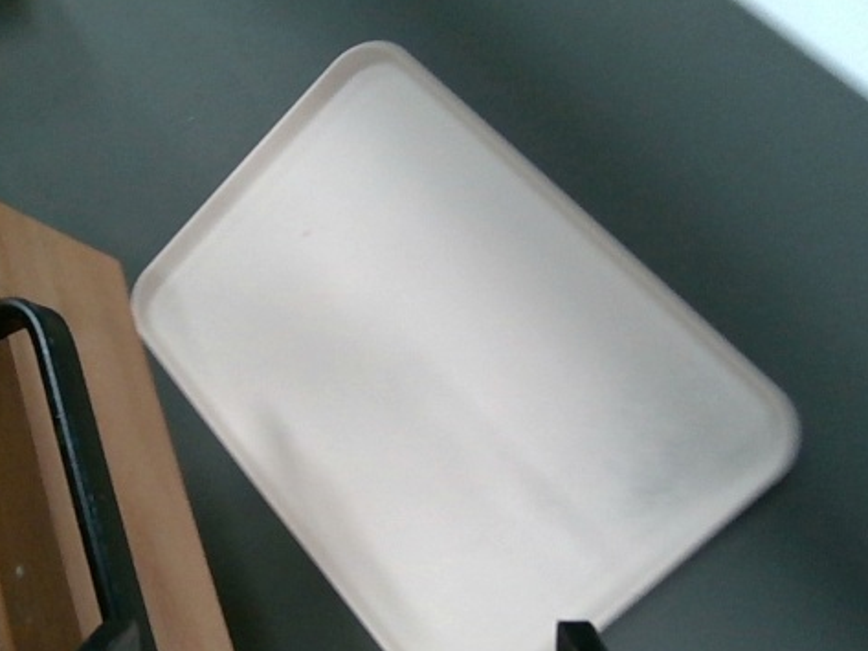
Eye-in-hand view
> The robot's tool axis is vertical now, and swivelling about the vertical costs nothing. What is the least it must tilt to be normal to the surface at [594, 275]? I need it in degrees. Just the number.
0
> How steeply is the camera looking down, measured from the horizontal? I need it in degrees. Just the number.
73
